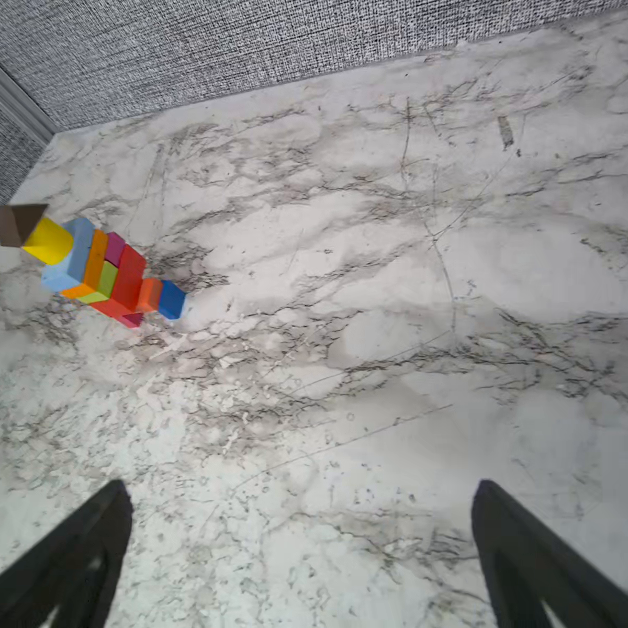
Prompt: Using the camera on my hand, how far up or down is the yellow cylinder from where I point? Answer in mm. Roughly is fine. Use signs: + is up.
Response: 2

Prompt: lateral delta fingertips to the yellow cylinder
Answer in mm. Roughly is fine. Use signs: + is right.
Response: -198

Prompt: i need the depth for the blue block at (60,276)
Answer in mm. Roughly is fine.
Response: 285

Prompt: Measured only along the gripper's pointing direction, how far away from the fingertips is the yellow cylinder? Answer in mm. Roughly is fine.
Response: 211

Prompt: Do you need to move left to be aligned with the blue block at (60,276)?
Response: Yes.

Prompt: How far to the side of the end effector does the small orange block at (99,245) lie? Answer in mm. Roughly is fine. Positive means right.
Response: -182

